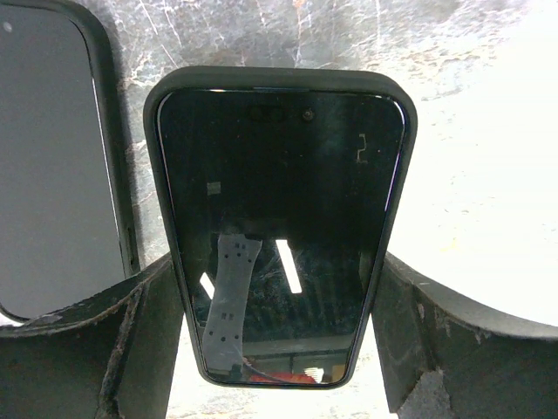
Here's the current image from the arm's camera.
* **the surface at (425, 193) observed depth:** 15.1 cm.
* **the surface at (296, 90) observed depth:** 8.7 cm.
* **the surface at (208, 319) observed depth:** 13.5 cm.
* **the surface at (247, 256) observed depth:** 11.6 cm.
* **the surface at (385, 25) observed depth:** 12.1 cm.
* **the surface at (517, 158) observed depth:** 14.3 cm.
